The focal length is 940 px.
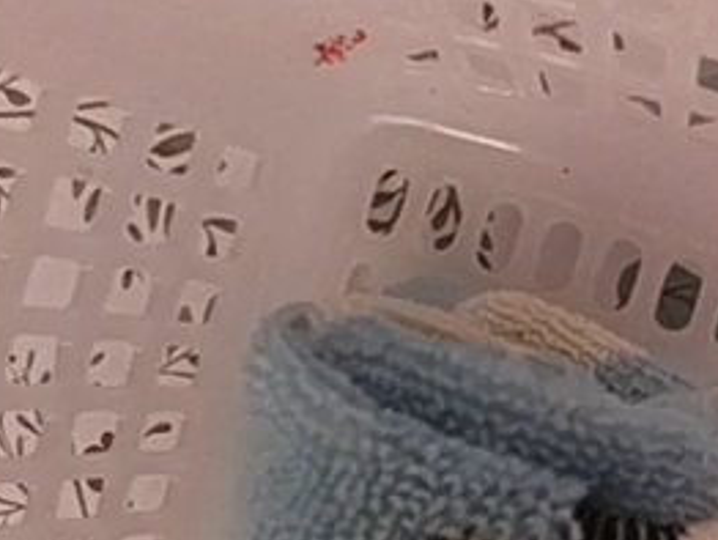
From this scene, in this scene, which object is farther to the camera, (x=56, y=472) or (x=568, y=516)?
(x=56, y=472)

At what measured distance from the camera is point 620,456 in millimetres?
67

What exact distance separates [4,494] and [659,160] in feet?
0.343

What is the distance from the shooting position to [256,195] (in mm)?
143

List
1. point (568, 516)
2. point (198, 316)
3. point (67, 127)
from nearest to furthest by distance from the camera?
point (568, 516)
point (67, 127)
point (198, 316)

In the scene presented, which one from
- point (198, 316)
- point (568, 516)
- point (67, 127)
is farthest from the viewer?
point (198, 316)

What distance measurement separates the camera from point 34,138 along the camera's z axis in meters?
0.107

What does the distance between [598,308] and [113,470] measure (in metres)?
0.077

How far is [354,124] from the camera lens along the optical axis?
0.151m

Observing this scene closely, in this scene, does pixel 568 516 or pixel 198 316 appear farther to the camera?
pixel 198 316

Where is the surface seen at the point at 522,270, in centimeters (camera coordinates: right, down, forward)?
(2.5, 0.0, 14.3)

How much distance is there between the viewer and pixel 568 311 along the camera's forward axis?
139 millimetres

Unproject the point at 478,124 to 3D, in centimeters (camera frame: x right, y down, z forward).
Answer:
(1.9, -2.3, 14.6)

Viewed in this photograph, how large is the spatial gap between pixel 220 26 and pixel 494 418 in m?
0.072

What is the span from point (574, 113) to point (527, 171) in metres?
0.016

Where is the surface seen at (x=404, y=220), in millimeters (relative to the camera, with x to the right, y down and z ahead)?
(7, -8, 151)

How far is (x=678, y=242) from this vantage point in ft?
0.444

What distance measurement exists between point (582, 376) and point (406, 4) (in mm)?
65

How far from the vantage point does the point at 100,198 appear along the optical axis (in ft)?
0.389

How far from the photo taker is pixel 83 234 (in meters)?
0.118

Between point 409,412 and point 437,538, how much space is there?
0.011 m

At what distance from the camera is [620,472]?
0.067m
